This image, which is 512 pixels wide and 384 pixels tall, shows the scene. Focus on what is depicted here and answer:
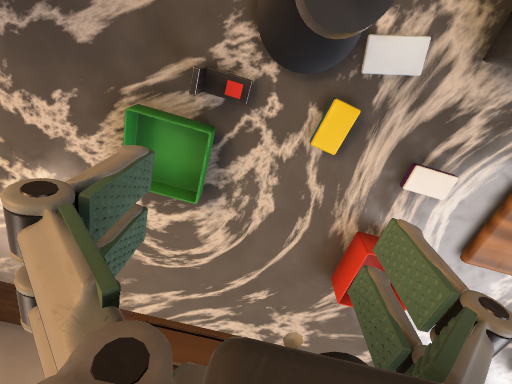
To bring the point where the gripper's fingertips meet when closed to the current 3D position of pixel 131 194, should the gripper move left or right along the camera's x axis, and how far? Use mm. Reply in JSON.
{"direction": "left", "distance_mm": 52}

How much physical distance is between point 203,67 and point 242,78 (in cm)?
4.5

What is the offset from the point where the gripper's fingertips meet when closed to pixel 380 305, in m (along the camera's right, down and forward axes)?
(0.052, 0.032, -0.015)

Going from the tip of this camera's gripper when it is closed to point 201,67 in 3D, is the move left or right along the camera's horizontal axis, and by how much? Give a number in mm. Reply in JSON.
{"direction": "left", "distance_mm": 59}

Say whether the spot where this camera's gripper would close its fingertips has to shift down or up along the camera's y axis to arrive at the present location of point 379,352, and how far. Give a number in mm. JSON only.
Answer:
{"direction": "down", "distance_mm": 48}

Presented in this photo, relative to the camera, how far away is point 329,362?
28 mm

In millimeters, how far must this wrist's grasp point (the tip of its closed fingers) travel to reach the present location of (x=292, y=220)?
266

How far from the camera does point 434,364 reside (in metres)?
0.06

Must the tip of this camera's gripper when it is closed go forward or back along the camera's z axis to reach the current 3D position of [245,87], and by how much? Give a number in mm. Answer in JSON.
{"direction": "forward", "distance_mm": 174}

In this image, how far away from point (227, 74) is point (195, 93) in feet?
0.16

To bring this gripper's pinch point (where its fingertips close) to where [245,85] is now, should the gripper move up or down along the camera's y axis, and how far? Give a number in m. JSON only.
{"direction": "up", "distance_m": 0.139}

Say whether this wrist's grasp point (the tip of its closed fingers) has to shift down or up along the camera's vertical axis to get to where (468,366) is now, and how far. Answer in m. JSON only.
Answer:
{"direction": "down", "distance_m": 0.022}

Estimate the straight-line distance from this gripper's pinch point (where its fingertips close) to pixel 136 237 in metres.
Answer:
0.06

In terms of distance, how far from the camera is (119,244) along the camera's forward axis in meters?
0.11

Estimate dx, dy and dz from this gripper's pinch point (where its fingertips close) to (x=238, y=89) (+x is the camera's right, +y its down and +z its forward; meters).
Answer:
(-0.022, -0.132, 0.166)

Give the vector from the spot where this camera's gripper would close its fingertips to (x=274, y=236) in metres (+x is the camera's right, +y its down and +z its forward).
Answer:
(0.025, 0.049, 0.274)

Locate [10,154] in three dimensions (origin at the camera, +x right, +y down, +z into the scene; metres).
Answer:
(-0.334, -0.051, 0.369)

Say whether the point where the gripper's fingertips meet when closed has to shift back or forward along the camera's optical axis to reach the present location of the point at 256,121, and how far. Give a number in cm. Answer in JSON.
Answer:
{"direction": "forward", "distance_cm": 19.8}

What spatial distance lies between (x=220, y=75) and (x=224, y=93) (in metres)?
0.02

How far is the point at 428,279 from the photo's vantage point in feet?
0.32
